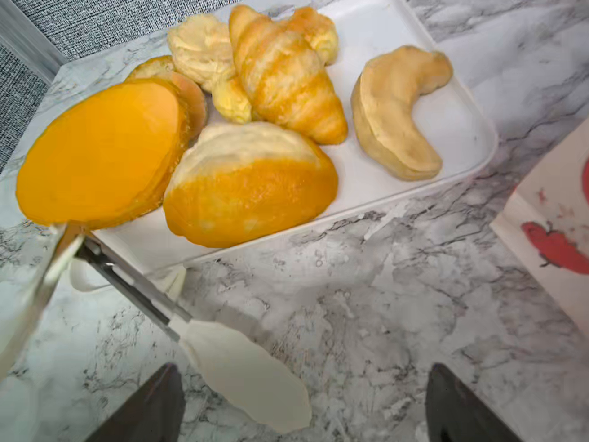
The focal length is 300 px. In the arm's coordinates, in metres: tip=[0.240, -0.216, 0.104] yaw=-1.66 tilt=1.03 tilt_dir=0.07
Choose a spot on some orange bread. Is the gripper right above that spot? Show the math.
Orange bread: at (103, 159)
Where the gripper would land: (340, 387)
Offset right in the image: about -0.180 m
Offset up in the image: about 0.156 m
Image right, in the arm's axes = (cos(yaw), sin(yaw)) = (cos(-1.66), sin(-1.66)) = (-0.089, -0.996)
Image up, in the arm's axes = (-sin(yaw), cos(yaw)) = (0.996, -0.089)
Move = offset right * image right + offset up * image up = -0.180 * (-0.089, -0.996) + 0.156 * (0.996, -0.089) = (0.171, 0.165) m
Goal = tip + move = (0.240, -0.216) + (0.171, 0.165) = (0.411, -0.051) m
Distance to move = sqrt(0.171^2 + 0.165^2) = 0.238 m
Lined up (within 0.02 m)? 0.238 >= 0.02, so no
